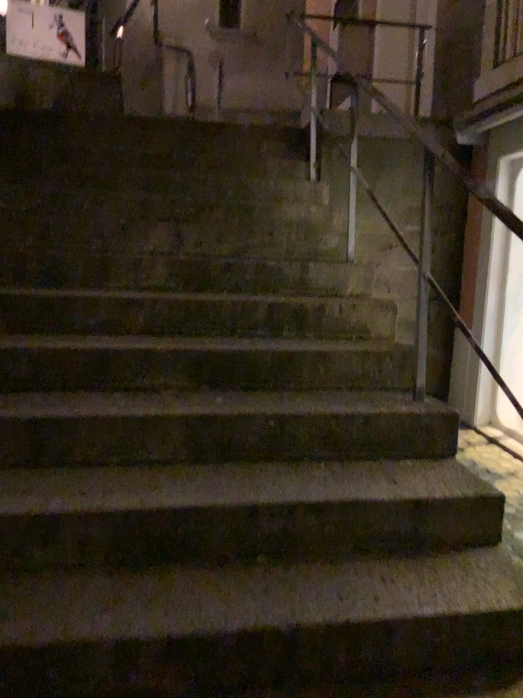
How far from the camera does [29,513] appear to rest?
157 centimetres

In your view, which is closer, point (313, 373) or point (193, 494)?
point (193, 494)

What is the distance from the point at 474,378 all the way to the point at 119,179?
2721 millimetres

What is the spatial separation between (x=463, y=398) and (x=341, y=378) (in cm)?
195

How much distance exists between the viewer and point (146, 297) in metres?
2.59

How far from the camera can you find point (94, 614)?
1395 millimetres

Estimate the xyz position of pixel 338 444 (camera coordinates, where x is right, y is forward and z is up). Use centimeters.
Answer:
(26, 196, -32)

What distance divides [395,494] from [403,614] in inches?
14.9

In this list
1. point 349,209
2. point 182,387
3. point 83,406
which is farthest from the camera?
point 349,209

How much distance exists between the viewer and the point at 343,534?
66.2 inches

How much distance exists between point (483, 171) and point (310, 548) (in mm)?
3096

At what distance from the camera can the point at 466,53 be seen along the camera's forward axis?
422 centimetres

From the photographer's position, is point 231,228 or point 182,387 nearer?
point 182,387

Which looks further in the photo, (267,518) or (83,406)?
(83,406)

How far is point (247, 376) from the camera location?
226 centimetres

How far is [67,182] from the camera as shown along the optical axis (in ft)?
11.7

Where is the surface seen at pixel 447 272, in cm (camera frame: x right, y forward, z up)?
(131, 408, 54)

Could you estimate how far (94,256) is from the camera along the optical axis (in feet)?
9.36

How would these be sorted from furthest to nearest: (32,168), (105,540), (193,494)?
1. (32,168)
2. (193,494)
3. (105,540)

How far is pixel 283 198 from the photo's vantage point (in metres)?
3.70

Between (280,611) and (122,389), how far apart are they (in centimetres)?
101

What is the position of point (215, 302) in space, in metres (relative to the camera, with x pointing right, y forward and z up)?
(-0.21, 2.64, 0.21)

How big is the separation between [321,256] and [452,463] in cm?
146
